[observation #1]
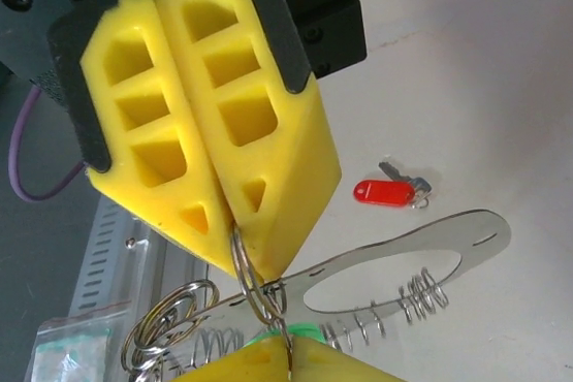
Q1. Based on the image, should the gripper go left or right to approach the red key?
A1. Right.

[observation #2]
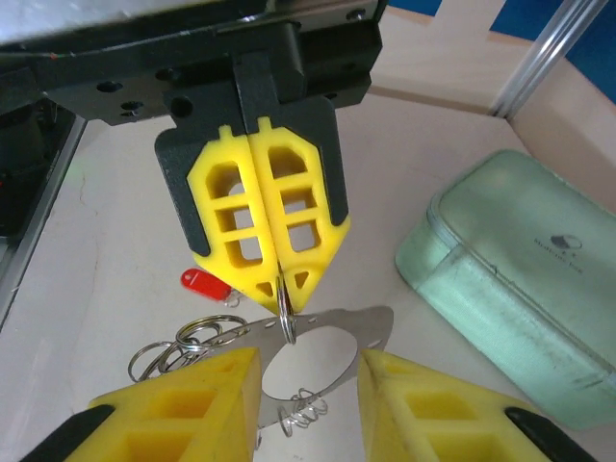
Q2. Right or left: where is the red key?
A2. Left.

